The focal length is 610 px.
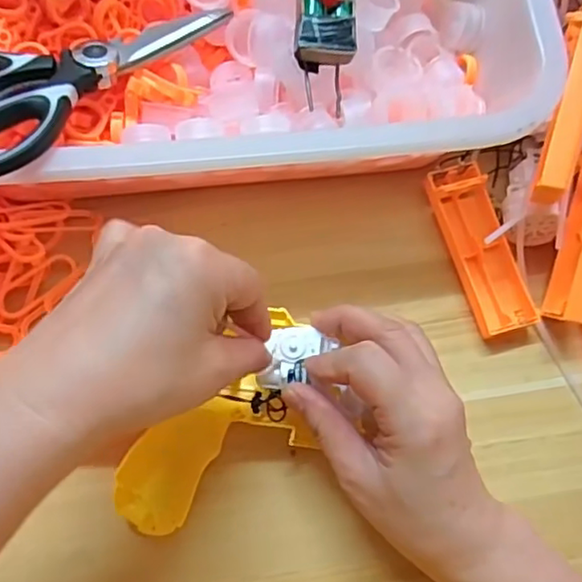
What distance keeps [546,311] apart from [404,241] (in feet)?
0.32

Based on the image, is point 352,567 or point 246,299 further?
point 352,567

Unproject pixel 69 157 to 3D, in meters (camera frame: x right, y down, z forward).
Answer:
(-0.112, -0.066, 0.308)

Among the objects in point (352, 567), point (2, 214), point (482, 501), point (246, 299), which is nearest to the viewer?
point (246, 299)

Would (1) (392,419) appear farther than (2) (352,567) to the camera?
No

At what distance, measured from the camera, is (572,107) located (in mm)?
341

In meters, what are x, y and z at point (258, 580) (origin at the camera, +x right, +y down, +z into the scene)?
(-0.018, 0.161, 0.325)

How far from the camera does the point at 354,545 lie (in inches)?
13.07

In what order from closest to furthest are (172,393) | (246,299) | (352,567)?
(172,393), (246,299), (352,567)

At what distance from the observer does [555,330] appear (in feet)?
1.25

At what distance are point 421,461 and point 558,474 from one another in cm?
12.8

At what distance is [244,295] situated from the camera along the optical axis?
0.847ft

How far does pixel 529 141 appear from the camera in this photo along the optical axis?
0.40 meters

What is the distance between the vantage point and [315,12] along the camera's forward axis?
1.100 feet

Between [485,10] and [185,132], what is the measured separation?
0.680 feet

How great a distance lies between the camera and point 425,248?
402mm

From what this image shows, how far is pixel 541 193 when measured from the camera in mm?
345

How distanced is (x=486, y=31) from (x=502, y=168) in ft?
0.28

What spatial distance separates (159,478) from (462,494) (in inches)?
6.23

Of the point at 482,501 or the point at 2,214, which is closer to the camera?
the point at 482,501

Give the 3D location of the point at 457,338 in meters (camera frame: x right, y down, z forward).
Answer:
(0.102, 0.030, 0.379)

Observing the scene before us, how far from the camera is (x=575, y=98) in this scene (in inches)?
13.46

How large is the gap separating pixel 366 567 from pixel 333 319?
0.14 metres
